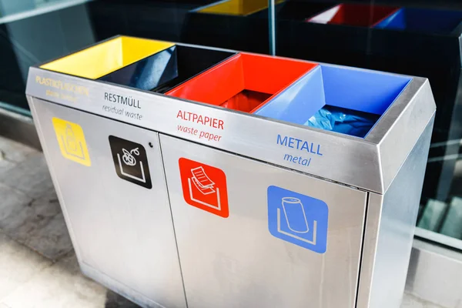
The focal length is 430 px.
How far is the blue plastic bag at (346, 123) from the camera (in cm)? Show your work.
Opposite edges: (304, 124), (378, 116)
Physical size: about 21.9 cm
Apparent size = sqrt((378 - 304)^2 + (124 - 116)^2) = 74 px
Depth = focal length * physical size / apparent size = 430 * 21.9 / 74 = 127.3 cm
